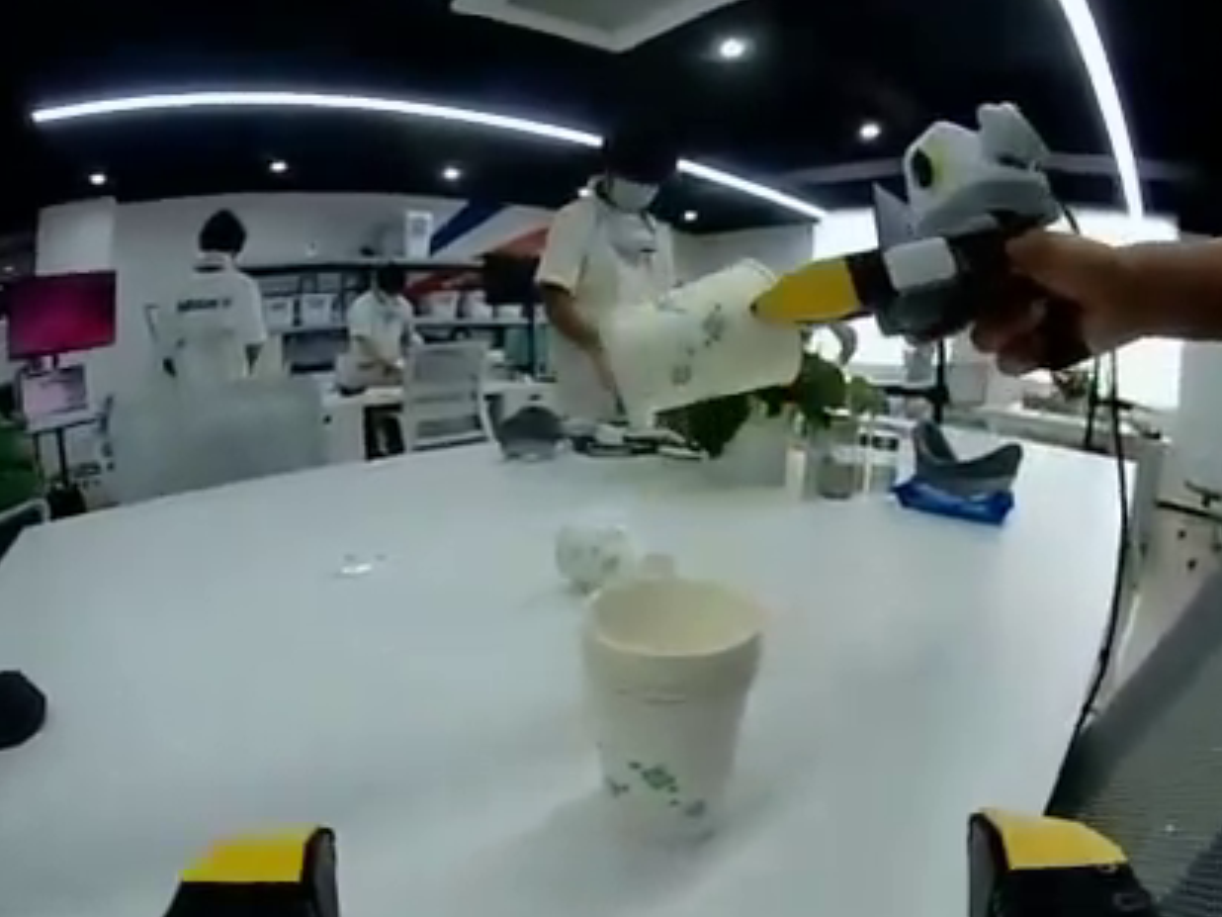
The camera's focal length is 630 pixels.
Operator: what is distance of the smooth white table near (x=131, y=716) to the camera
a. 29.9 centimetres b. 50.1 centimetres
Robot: a
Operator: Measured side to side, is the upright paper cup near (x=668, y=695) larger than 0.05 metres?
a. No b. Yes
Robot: b
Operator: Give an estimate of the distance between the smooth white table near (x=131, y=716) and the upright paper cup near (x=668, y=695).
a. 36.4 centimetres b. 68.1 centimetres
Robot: a
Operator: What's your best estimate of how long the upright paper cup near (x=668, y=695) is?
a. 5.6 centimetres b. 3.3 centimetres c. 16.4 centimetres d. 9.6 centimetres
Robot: d
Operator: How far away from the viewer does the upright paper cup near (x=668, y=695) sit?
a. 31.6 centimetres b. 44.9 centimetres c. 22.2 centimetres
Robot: c
